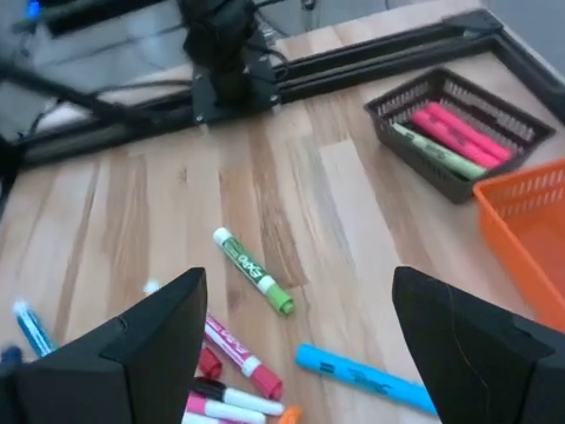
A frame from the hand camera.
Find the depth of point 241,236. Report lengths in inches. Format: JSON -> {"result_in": 16.7}
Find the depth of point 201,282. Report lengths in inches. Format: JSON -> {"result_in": 3.8}
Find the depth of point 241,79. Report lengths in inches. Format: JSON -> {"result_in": 20.5}
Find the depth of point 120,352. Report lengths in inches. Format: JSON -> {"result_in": 2.4}
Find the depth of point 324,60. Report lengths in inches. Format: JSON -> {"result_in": 22.3}
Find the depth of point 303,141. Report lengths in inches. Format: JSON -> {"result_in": 19.6}
